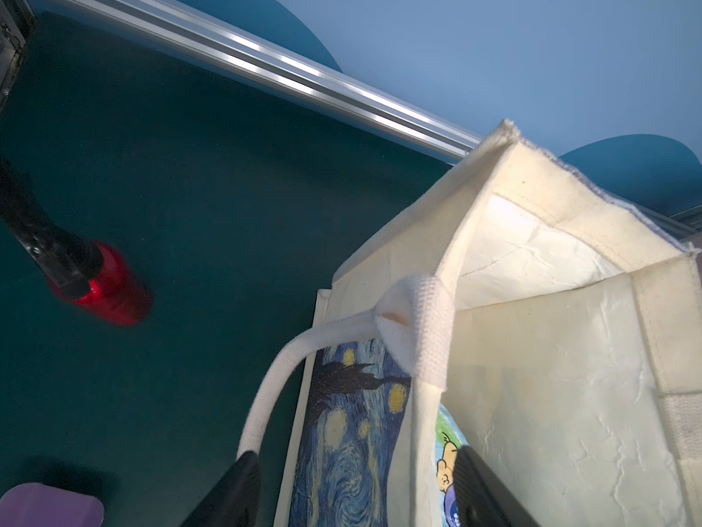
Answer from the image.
The camera sees pixel (542, 160) at a depth of 13.4 centimetres.
Seen from the camera, pixel (691, 218) lies at a depth of 59.1 centimetres.
The camera's distance to pixel (565, 302) comes out to 22.3 centimetres.
The z-distance from the camera to pixel (135, 449) is 27.3 centimetres.
From the lens, pixel (120, 295) is about 23.9 centimetres away.
Comparing how far pixel (174, 25) and pixel (637, 176) are from the camera, the farther is pixel (637, 176).
